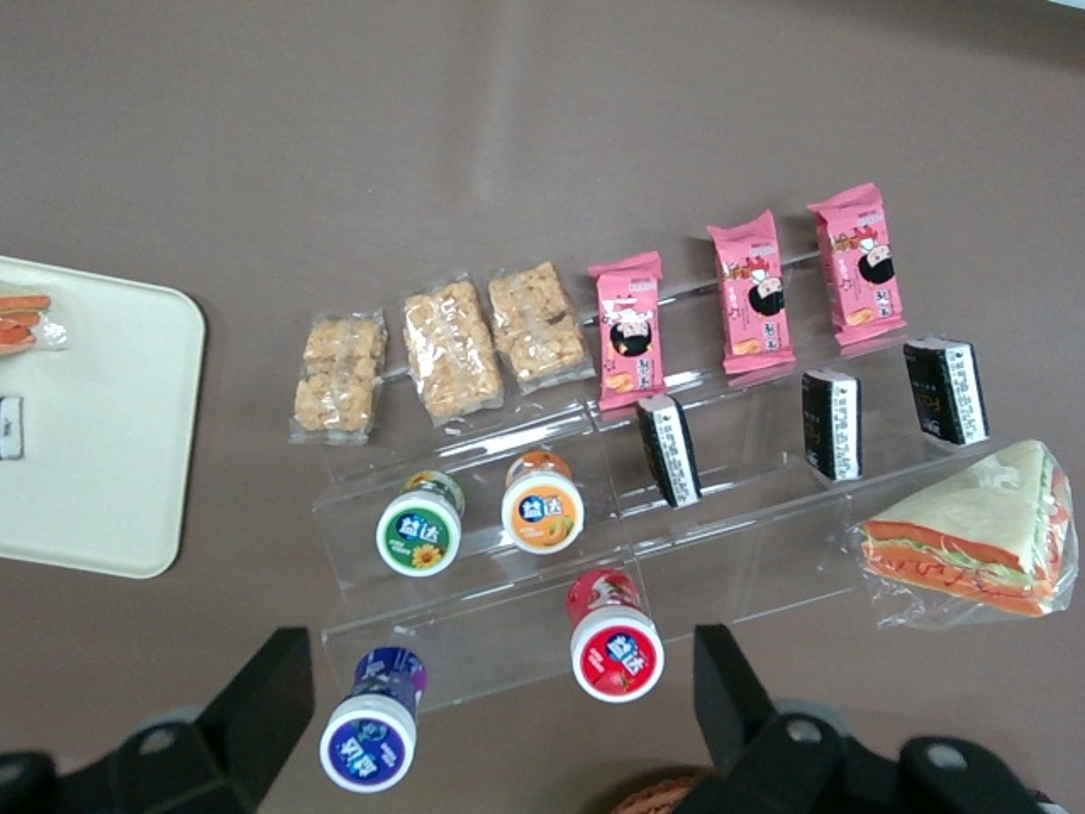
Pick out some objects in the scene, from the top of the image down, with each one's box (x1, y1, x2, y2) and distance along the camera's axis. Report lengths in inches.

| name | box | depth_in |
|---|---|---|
| pink snack packet | [807, 183, 905, 346] | 20.5 |
| pink snack packet | [707, 210, 795, 375] | 20.4 |
| pink snack packet | [588, 251, 666, 410] | 20.4 |
| white tray | [0, 258, 205, 578] | 23.1 |
| clear plastic display stand | [314, 258, 995, 711] | 22.9 |
| wrapped sandwich | [0, 280, 51, 354] | 21.4 |
| wrapped sandwich | [860, 441, 1077, 616] | 15.4 |
| orange label jar | [502, 451, 585, 555] | 17.3 |
| green label jar | [376, 470, 466, 577] | 17.1 |
| blue lid jar | [320, 648, 427, 794] | 15.1 |

